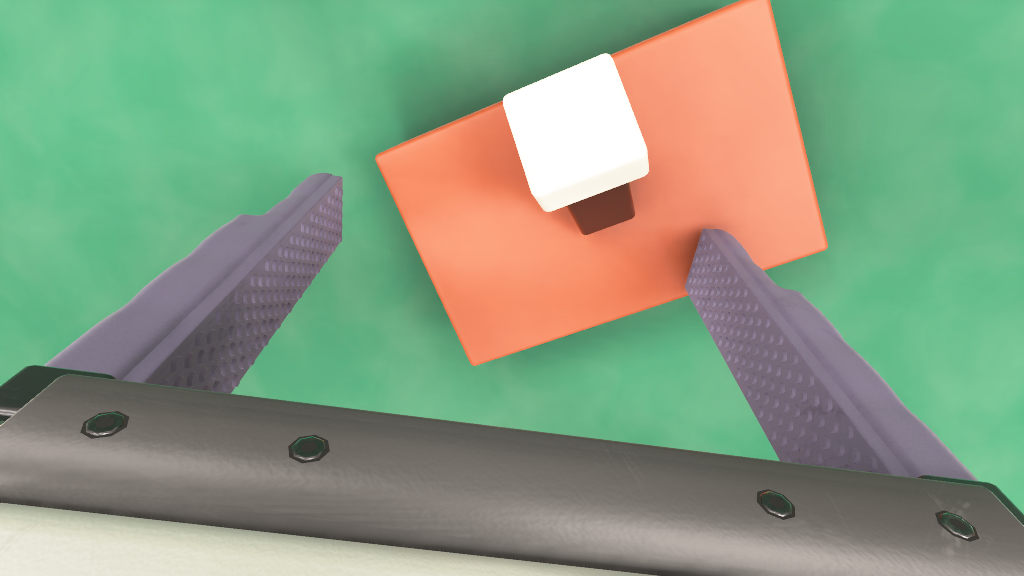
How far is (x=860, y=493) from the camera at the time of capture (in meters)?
0.078

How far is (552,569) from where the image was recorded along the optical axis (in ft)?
0.200

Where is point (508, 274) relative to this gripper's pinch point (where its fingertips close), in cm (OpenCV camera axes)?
(-0.4, 1.4, 1.3)

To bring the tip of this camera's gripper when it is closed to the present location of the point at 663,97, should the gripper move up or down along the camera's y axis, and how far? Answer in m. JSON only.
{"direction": "up", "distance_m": 0.044}

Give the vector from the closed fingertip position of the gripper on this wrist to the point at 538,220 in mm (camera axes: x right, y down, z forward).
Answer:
(7, -5, 5)

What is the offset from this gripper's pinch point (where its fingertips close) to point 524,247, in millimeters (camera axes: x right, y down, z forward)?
(2, 4, 9)

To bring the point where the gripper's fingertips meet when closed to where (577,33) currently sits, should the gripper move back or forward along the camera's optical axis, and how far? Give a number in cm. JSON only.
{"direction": "forward", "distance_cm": 2.4}

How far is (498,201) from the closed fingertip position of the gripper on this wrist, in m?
0.015

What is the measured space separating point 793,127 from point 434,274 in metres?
0.135

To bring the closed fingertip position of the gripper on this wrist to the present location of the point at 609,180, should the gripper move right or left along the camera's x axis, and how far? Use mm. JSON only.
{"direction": "right", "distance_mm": 22}

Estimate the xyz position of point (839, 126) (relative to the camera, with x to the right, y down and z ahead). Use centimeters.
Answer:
(13.2, -6.5, 23.6)

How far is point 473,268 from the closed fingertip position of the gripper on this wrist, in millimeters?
25

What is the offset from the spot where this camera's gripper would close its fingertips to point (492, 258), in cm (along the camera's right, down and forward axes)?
(-1.0, 0.8, 1.1)

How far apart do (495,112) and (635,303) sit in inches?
3.40

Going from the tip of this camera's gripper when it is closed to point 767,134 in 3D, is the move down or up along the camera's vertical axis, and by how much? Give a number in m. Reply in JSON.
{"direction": "up", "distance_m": 0.032}

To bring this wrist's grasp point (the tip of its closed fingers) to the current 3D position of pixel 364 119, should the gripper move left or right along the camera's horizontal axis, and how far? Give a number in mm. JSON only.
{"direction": "left", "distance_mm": 66}

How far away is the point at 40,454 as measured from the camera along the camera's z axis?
0.212 feet

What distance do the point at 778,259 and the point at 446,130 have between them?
127mm

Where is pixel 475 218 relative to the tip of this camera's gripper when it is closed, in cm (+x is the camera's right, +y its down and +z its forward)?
(-1.6, -0.6, 0.6)

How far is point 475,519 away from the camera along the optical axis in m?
0.065
